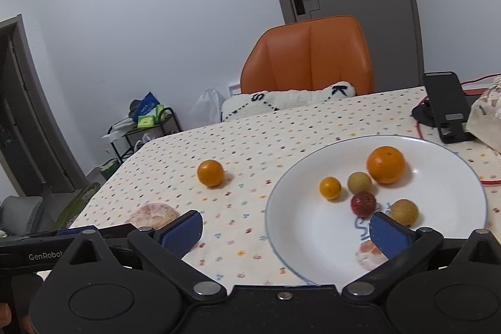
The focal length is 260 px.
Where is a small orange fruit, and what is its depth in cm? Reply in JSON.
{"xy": [330, 188], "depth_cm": 26.7}
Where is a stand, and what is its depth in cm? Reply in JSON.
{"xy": [447, 106], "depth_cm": 32.6}
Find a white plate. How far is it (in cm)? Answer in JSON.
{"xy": [449, 227], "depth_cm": 19.1}
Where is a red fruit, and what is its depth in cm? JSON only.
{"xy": [363, 204], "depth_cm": 23.4}
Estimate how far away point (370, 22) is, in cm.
148.8
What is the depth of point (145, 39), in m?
1.635
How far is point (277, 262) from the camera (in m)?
0.230
